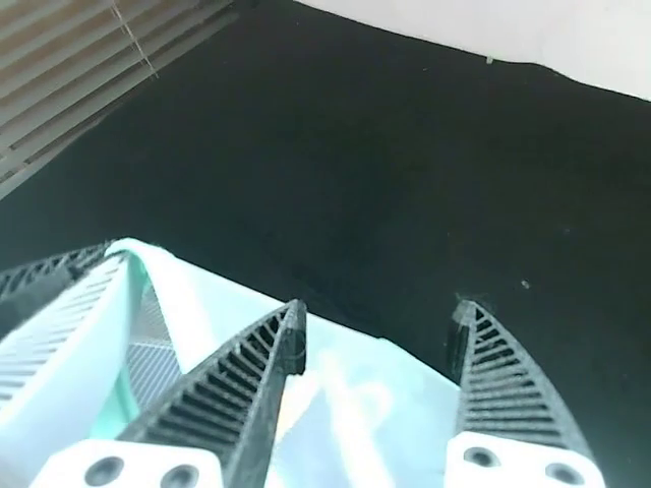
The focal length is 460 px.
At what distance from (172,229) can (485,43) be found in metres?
0.351

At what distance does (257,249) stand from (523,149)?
23.7 centimetres

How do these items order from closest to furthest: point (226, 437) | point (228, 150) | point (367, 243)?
point (226, 437) → point (367, 243) → point (228, 150)

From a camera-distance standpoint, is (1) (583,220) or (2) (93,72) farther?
(2) (93,72)

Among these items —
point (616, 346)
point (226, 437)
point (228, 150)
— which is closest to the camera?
point (226, 437)

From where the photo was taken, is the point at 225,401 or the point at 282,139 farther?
the point at 282,139

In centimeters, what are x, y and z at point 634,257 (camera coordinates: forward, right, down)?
(31.2, 20.2, 0.9)

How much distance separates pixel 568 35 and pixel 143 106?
44.6 centimetres

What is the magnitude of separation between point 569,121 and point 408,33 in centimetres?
21.8

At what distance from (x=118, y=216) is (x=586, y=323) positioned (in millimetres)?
405

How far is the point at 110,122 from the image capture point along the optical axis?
1.751ft

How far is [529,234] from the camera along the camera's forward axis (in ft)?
1.114

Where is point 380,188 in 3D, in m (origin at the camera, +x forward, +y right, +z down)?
(0.395, 0.038, -0.048)

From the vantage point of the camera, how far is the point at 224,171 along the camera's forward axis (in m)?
0.447

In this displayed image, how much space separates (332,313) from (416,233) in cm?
9.2

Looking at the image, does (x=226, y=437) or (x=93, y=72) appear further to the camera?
(x=93, y=72)

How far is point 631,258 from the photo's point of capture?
1.026 feet

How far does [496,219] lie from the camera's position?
1.158 ft

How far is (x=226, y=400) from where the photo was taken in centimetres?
9.7

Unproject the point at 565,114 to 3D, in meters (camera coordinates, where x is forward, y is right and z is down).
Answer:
(0.393, 0.194, -0.111)

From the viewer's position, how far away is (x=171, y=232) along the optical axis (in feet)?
1.370

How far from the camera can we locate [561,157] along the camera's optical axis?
0.370m

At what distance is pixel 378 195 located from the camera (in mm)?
391
